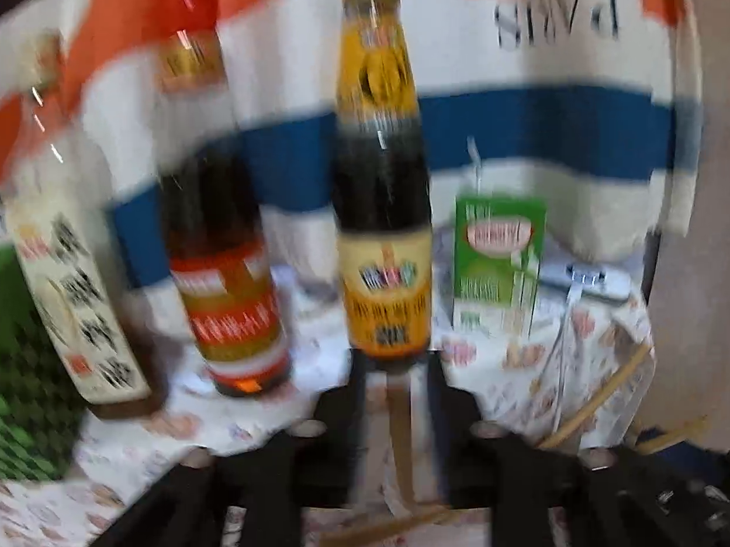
Sliding the camera sideways to centre the striped cloth at <551, 26>, which way should it move, left or right? right
If the goal is to get the green drink carton at <499, 232> farther from the photo's vertical midline, should I tap its left or right side? left
